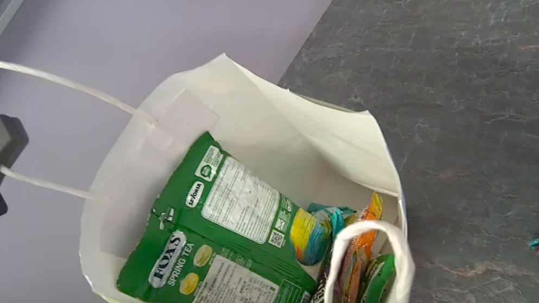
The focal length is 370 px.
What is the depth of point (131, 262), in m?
0.270
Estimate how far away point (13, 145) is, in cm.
20.6
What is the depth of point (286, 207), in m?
0.330
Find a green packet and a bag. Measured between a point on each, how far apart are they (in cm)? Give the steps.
Green packet: at (222, 261), depth: about 29.8 cm
Bag: at (291, 143), depth: about 33.5 cm
Gap in the image plane: about 11.0 cm
Depth gap = 33.5 - 29.8 = 3.7 cm
Total distance = sqrt(gap in the image plane^2 + depth gap^2) = sqrt(11.0^2 + 3.7^2) = 11.6 cm
